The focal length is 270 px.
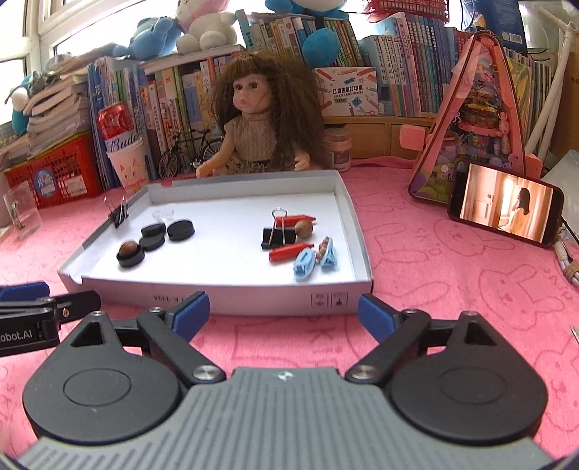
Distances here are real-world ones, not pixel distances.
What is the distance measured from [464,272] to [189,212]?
0.357m

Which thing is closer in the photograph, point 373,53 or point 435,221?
point 435,221

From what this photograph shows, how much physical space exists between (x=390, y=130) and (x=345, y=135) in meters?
0.113

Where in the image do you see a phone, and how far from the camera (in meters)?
(504, 206), 0.260 meters

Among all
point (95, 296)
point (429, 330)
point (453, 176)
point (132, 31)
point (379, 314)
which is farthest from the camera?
point (132, 31)

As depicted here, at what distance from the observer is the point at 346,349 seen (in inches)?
6.88

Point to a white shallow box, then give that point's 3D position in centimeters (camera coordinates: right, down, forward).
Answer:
(231,295), at (-4.0, 4.8, 19.3)

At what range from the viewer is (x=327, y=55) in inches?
16.85

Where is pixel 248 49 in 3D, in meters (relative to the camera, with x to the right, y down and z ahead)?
(-0.075, -0.360, 0.446)

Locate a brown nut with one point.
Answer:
(129, 249)

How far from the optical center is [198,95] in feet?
1.619

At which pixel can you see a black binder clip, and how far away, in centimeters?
(277,235), 28.4 centimeters

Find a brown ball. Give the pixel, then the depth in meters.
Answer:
[303,228], 0.289 meters

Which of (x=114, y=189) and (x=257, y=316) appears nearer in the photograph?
(x=257, y=316)

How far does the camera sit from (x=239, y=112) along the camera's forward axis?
42.6 centimetres

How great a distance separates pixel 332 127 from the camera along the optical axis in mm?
480

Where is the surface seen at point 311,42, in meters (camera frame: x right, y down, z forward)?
(0.048, -0.354, 0.417)

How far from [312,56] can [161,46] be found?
340 mm

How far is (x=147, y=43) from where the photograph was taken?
16.68 inches

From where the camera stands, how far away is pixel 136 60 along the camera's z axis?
17.71 inches

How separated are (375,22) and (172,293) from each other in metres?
0.630

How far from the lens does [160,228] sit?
31.5 cm
